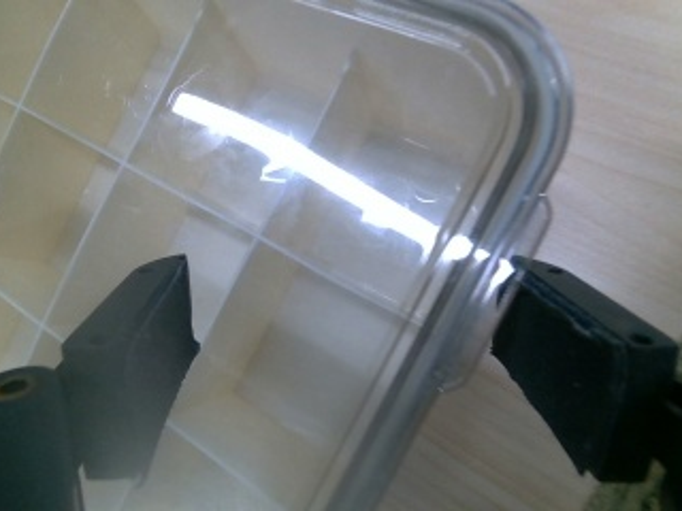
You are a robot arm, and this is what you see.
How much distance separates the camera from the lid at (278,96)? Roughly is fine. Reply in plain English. I'd estimate 0.19 m.
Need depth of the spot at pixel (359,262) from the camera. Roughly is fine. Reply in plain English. Roughly 0.18 m.
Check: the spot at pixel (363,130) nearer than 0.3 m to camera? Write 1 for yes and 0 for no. 1
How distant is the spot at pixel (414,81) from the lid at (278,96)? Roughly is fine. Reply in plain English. Just about 0.07 m.
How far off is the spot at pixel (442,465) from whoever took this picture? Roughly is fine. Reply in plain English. It's roughly 0.16 m from the lens.
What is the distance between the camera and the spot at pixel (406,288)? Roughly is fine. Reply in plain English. It's 0.17 m away.
